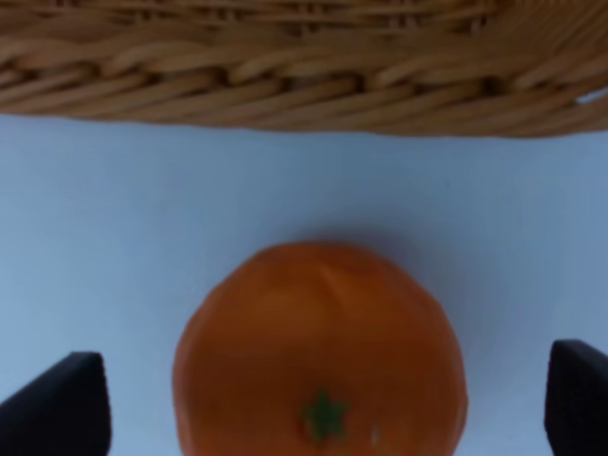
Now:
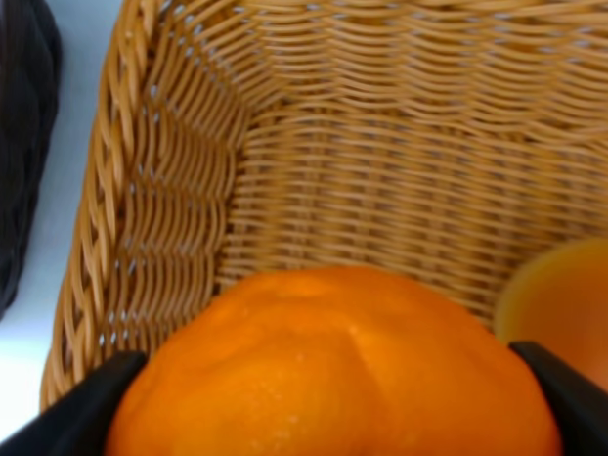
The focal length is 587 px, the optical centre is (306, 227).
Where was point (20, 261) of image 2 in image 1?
out of view
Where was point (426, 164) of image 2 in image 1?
out of view
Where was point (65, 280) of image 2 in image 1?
out of view
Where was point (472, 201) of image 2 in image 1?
out of view
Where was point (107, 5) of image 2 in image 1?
out of view
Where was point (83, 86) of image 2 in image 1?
out of view
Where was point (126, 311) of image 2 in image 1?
out of view
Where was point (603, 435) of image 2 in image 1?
on the gripper
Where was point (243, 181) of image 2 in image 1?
out of view
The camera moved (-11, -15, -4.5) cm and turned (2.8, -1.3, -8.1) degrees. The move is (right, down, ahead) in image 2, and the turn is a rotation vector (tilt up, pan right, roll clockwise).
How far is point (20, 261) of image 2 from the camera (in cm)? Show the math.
Same point in image 1: out of view, so can't triangulate
Estimated depth ≈ 24.1 cm
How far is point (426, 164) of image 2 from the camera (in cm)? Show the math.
Same point in image 1: out of view, so can't triangulate
Estimated depth ≈ 22.6 cm
